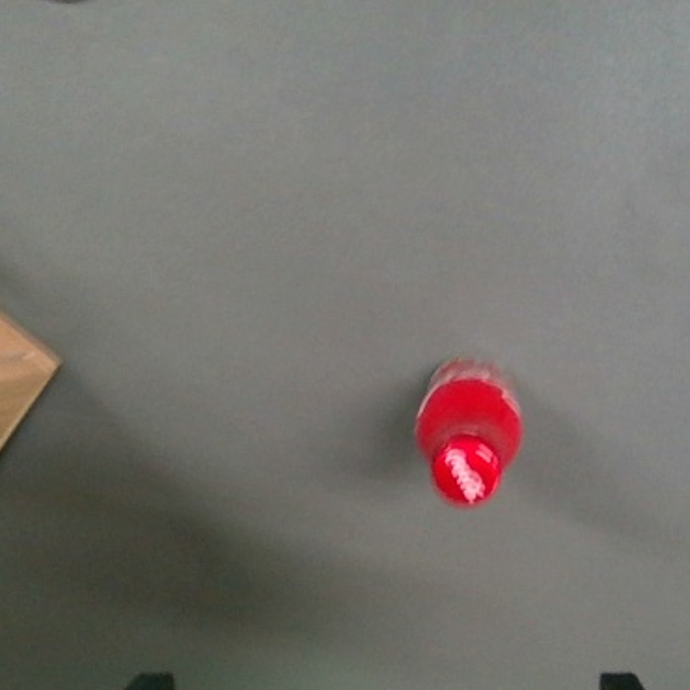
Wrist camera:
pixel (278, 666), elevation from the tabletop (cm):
0.0
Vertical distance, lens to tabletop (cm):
44.7
